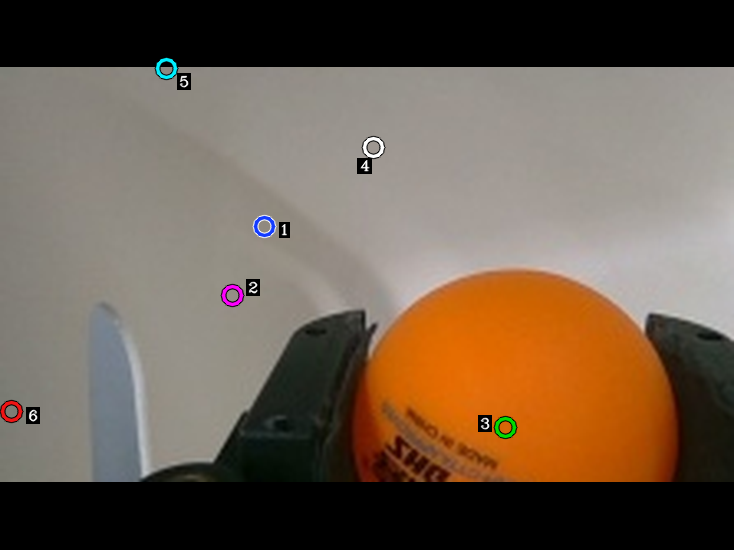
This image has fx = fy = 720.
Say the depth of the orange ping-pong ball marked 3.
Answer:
That's 2.4 inches.
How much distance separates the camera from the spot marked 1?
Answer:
About 8.1 inches.
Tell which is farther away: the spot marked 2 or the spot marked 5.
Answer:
The spot marked 2 lies farther out.
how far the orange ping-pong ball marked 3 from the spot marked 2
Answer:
Around 5.7 inches.
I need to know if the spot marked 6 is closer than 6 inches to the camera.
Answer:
Yes
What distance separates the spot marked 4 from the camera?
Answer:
7.6 inches or so.
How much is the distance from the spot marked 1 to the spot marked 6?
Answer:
I get 4.3 inches.
